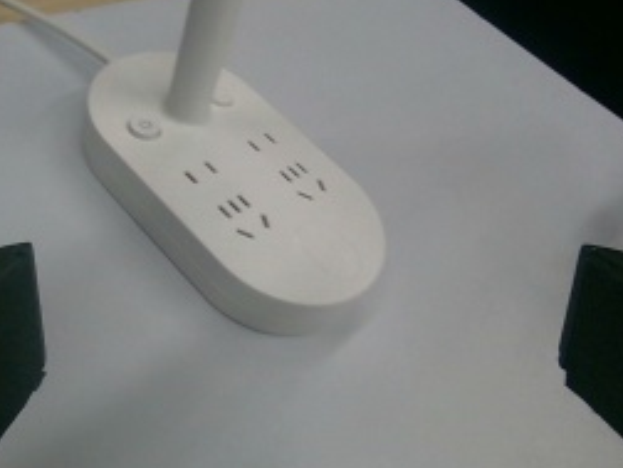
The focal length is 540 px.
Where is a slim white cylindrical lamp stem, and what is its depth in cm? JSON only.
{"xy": [216, 13], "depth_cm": 22.8}
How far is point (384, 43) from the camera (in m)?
0.453
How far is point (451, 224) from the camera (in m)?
0.338
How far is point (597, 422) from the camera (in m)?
0.277
